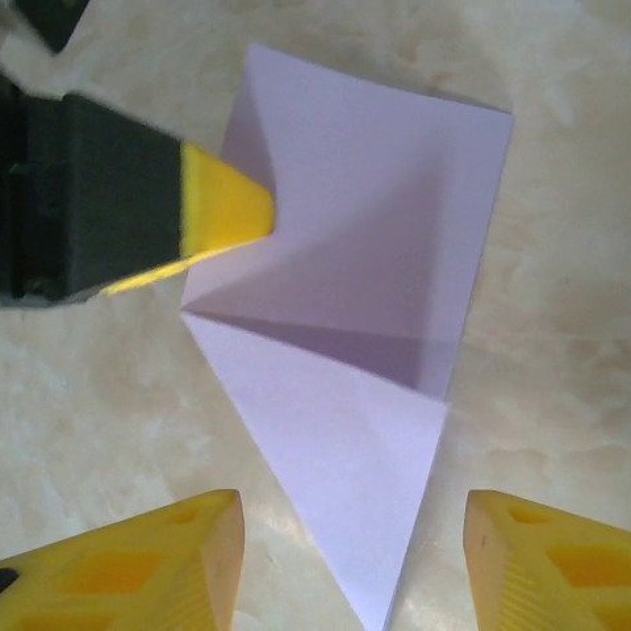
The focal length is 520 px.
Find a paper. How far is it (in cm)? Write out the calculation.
Location: (326, 325)
Edges: (183, 303), (450, 374)
Span in the image = √((450 - 183)² + (374 - 303)²) = 276 px
Physical span ≈ 10.0 cm
Depth = focal length × physical span / span in the image = 520 × 10.0 / 276 = 18.8 cm
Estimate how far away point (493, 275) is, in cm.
18.5
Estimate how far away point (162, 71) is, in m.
0.275
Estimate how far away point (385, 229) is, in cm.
19.0
